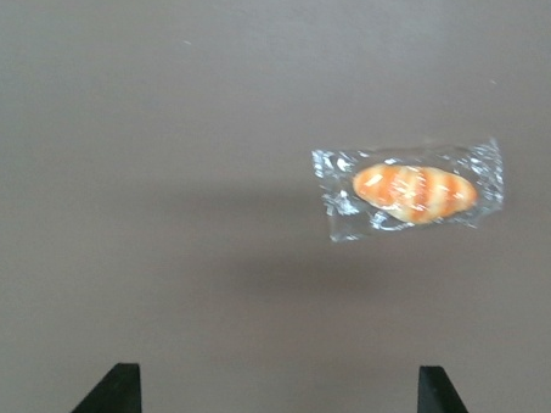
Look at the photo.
Q1. How far does point (433, 286) lie from the point of view of this shot? Measure in mm.
A1. Approximately 541 mm.

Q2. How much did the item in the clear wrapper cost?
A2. The photo doesn't show its price, so I can't tell.

Q3. What distance is point (378, 145) from the camera at? Measure in mm.
A3. Approximately 511 mm.

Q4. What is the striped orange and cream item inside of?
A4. It is inside a clear plastic wrapper.

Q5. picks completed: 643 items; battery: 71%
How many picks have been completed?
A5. 643 items

Q6. Estimate the camera's range to the wrapped bread roll @ (411, 193). Measure in mm.
A6. Approximately 487 mm.

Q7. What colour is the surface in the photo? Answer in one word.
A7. Grey

Q8. Tell me how far into the scene point (153, 14) sits, measured from the camera. Measure in mm.
A8. Approximately 503 mm.

